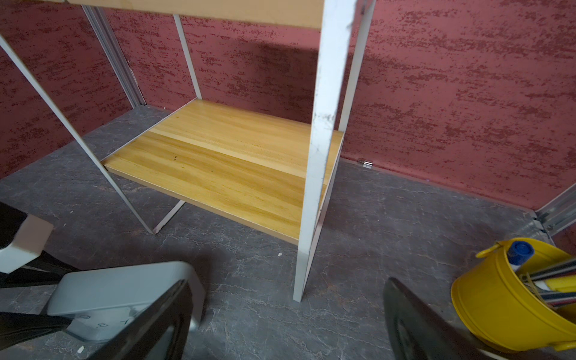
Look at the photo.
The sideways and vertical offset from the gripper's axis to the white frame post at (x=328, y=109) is 0.021 m right and 0.070 m up.
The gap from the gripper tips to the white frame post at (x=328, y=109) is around 0.085 m.
